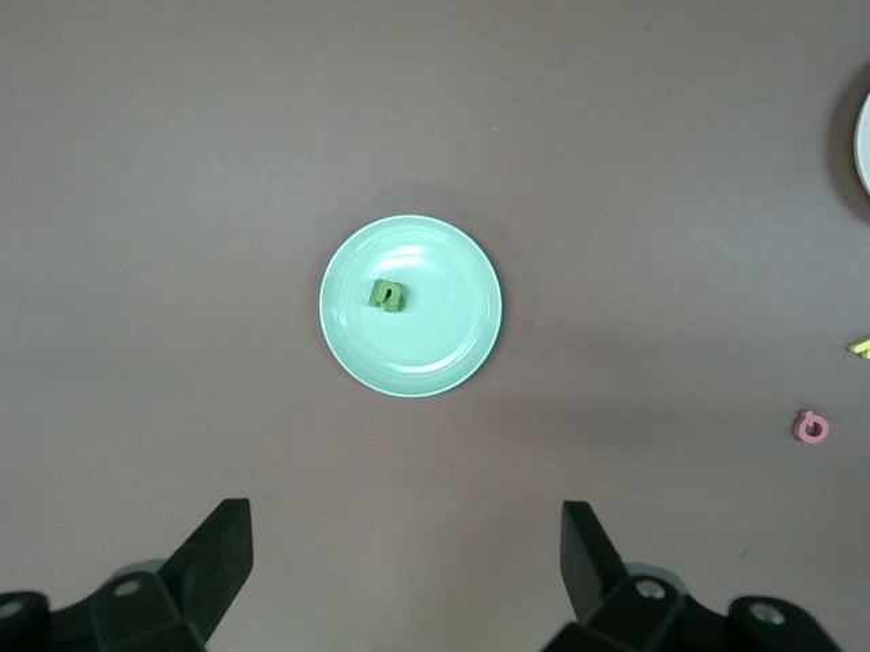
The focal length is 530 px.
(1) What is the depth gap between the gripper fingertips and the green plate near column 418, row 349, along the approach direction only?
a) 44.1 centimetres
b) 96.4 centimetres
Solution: a
